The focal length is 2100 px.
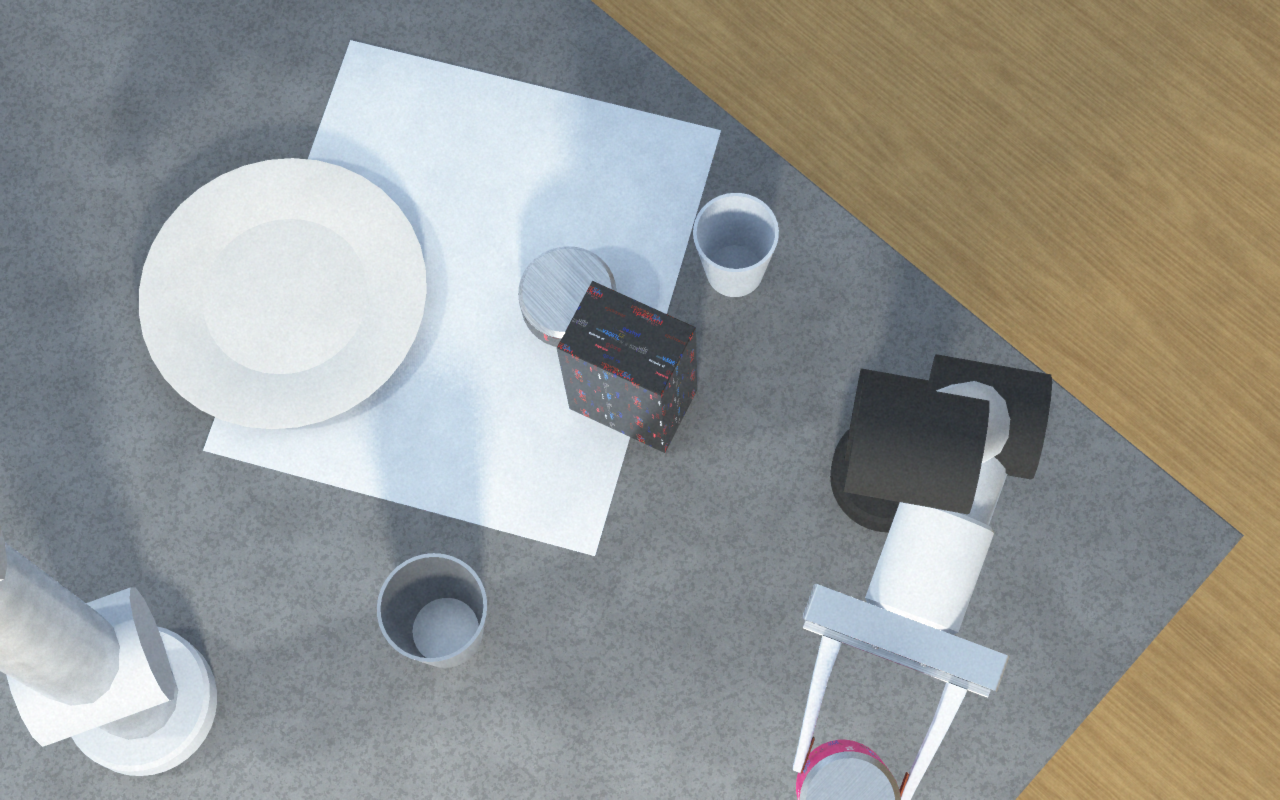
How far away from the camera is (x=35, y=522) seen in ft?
5.902

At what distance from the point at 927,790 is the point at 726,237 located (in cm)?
50.4

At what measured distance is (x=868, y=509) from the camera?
68.60 inches

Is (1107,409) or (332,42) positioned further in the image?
(1107,409)

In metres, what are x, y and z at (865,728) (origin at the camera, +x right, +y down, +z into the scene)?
(0.185, 0.270, 1.722)

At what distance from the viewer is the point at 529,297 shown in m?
1.809

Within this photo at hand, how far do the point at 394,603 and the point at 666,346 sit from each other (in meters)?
0.306

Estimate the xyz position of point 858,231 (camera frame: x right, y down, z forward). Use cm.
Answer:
(19.3, -14.9, 185.7)

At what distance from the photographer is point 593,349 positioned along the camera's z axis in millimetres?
1659

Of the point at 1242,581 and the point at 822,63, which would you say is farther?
the point at 822,63

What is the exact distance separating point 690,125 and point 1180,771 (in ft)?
3.939

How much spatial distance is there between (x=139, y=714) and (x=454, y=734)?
257 mm

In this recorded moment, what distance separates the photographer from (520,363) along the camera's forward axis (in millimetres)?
1828

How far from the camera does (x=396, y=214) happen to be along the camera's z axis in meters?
1.858

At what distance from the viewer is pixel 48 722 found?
1.550m

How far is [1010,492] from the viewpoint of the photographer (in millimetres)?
1779

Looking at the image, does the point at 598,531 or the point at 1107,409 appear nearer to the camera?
the point at 598,531
